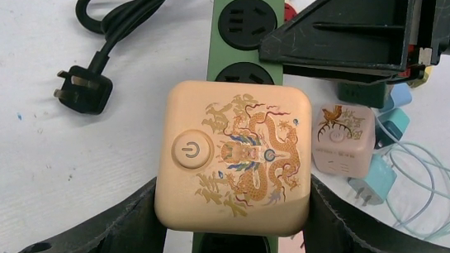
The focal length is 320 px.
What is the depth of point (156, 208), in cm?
11.4
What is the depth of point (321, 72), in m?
0.224
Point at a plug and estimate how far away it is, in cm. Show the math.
Pixel: (85, 92)
Opposite edges: (74, 109), (89, 70)
Size in pixels = sqrt((89 - 74)**2 + (109 - 70)**2) = 42 px
Physical size ~ 3.5 cm
Depth = focal length * physical size / size in pixels = 320 * 3.5 / 42 = 26.7 cm
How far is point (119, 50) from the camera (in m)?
0.313
